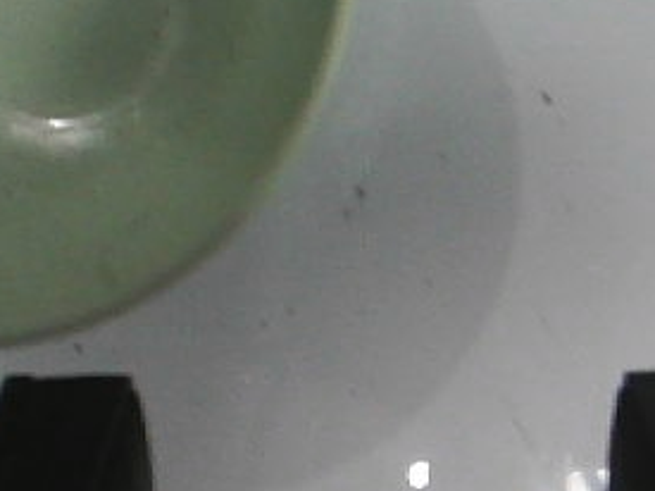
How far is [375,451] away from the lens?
0.255m

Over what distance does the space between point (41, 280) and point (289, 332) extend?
0.060 meters

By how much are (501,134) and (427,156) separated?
17 millimetres

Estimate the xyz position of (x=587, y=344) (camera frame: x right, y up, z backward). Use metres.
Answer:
(0.055, -0.021, -0.250)

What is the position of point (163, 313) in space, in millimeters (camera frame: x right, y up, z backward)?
(-36, -15, -260)

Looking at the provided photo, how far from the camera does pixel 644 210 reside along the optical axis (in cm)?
24.9

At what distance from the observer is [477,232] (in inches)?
9.94

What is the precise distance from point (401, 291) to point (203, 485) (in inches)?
2.34

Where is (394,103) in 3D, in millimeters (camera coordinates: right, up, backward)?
(15, 31, -254)

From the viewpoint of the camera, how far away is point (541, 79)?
251mm

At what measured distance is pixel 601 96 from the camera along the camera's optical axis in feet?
0.819

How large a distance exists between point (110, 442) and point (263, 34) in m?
0.147

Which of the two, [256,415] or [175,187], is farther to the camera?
[256,415]

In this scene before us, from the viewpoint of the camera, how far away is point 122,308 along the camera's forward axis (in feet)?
0.673

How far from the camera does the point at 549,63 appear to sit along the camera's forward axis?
0.822ft

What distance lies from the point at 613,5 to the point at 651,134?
29mm

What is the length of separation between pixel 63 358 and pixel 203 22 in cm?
8.0

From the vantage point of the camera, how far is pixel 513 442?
252mm

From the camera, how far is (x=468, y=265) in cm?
25.3
